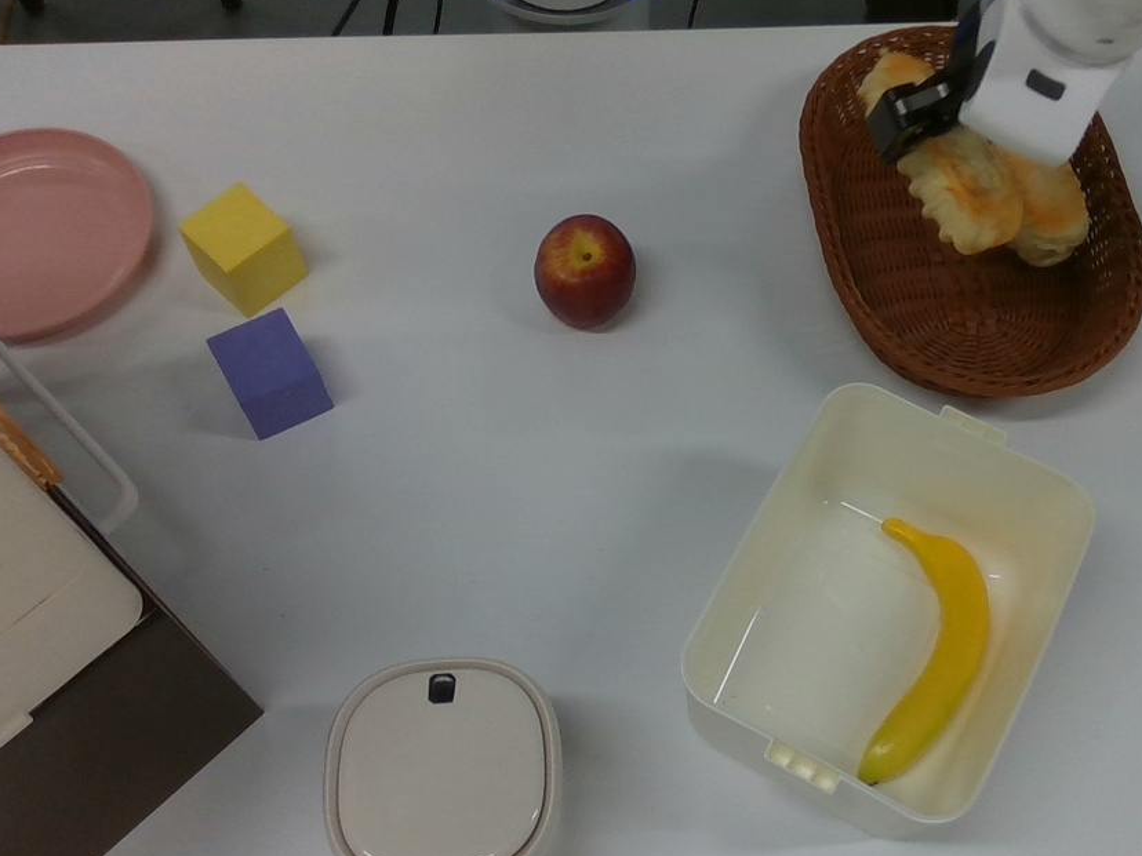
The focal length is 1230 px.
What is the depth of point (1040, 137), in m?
0.66
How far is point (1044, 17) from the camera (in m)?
0.63
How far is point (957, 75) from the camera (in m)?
0.73
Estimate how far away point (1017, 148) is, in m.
0.67
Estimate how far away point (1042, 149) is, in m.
0.66
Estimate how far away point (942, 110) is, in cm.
76.2
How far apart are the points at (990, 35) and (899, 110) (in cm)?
9.8
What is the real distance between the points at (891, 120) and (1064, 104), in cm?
13.7
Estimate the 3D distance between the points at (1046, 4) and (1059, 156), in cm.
7.9
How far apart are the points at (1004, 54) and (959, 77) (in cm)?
8.6
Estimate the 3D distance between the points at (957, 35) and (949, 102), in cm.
4.0
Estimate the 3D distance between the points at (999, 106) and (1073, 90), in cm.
4.1
